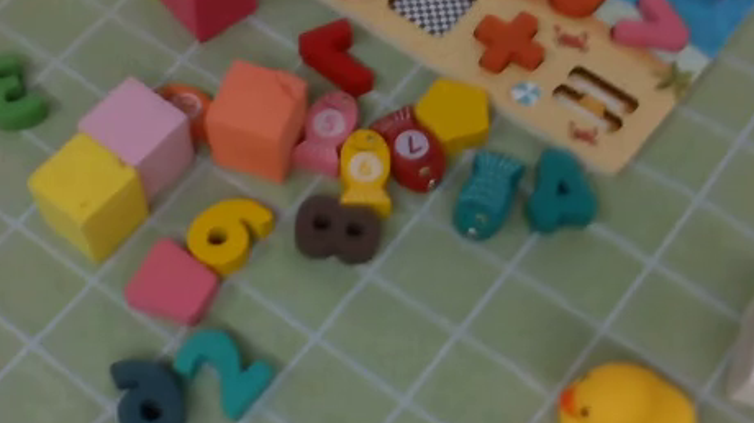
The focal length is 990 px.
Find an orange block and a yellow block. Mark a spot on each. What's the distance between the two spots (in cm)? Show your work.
Orange block: pixel (256, 115), depth: about 44.3 cm
Yellow block: pixel (87, 195), depth: about 42.7 cm
Offset across the image: about 8.2 cm
Depth offset = 44.3 - 42.7 = 1.6 cm
Distance = sqrt(offset across the image^2 + depth offset^2) = sqrt(8.2^2 + 1.6^2) = 8.4 cm
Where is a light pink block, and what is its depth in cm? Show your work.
Pixel: (135, 122)
Edge pixels: (106, 97), (181, 173)
Apparent span = sqrt((181 - 106)^2 + (173 - 97)^2) = 107 px
Physical span: about 4.9 cm
Depth = focal length * physical span / apparent span = 990 * 4.9 / 107 = 45.3 cm
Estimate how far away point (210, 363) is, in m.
0.425
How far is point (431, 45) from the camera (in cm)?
51.3
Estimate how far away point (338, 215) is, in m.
0.456
